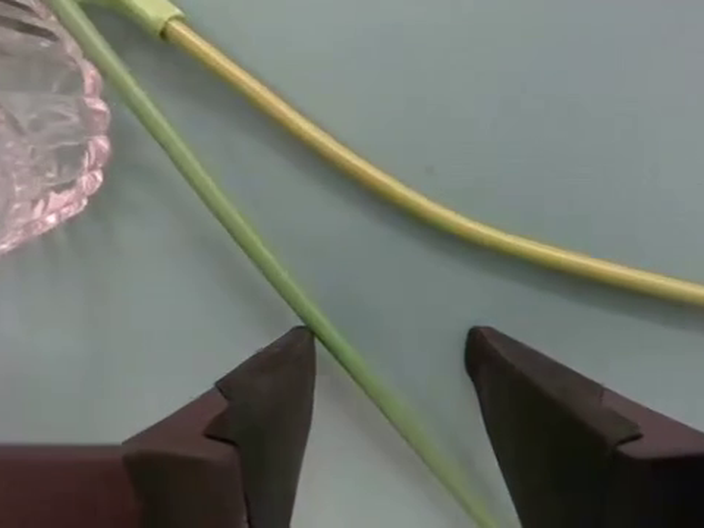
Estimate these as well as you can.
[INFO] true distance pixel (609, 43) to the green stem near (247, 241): 80 mm.
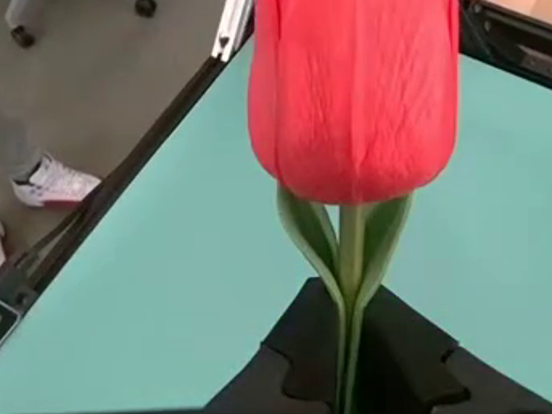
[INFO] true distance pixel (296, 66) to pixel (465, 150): 419 mm.
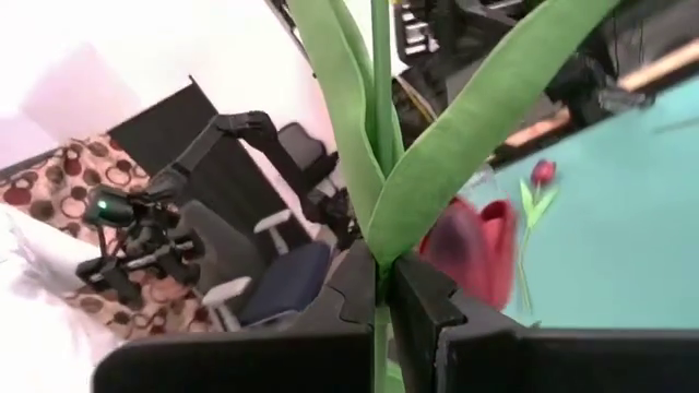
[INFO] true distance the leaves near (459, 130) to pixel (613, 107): 769 mm.
